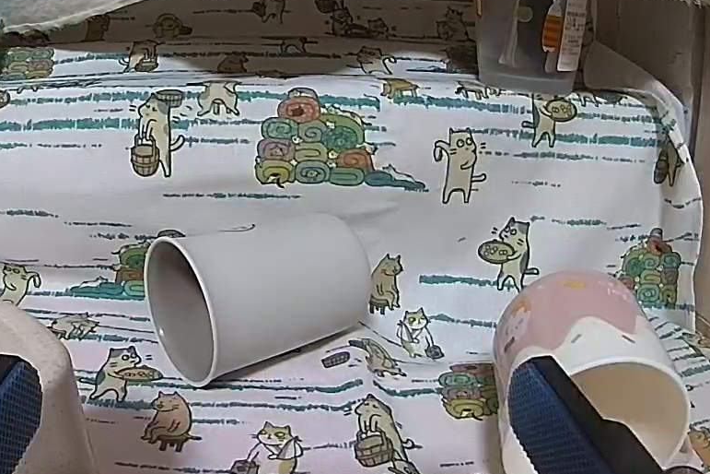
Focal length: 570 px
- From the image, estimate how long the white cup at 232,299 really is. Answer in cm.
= 12.9
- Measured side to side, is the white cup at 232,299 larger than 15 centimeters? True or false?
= False
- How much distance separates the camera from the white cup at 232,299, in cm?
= 26.8
